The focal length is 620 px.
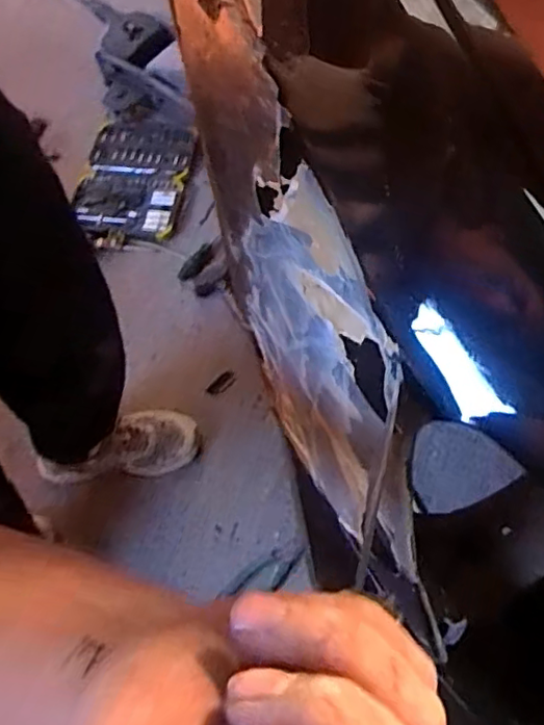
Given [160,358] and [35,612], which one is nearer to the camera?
[35,612]

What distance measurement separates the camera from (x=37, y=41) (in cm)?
196.0

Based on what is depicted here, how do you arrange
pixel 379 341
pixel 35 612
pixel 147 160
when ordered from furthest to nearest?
pixel 147 160
pixel 379 341
pixel 35 612

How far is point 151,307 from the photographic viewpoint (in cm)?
135.8

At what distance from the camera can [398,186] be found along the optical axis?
44.4 centimetres

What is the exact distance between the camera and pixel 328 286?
311 millimetres

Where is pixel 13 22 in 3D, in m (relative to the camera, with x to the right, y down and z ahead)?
(-0.834, -1.088, 1.941)

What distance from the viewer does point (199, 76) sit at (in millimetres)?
386

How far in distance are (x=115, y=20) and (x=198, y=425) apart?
97.6 cm

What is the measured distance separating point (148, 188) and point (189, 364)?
0.44 meters

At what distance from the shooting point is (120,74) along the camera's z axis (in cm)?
141.9

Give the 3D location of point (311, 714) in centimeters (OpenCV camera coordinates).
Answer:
(0.9, 6.9, 14.4)

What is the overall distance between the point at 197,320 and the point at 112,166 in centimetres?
45.5

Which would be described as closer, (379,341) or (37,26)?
(379,341)

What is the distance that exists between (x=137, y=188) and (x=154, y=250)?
176 mm

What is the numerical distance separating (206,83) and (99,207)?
113.7 centimetres

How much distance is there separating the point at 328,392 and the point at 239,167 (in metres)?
0.14

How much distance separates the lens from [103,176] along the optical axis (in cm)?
147.0

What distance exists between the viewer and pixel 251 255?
1.225 ft

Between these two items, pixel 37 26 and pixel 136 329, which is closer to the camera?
pixel 136 329

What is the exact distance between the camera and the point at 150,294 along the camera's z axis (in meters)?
1.36

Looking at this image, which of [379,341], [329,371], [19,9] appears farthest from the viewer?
[19,9]

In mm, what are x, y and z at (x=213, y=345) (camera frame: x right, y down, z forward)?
(-116, -43, 1324)
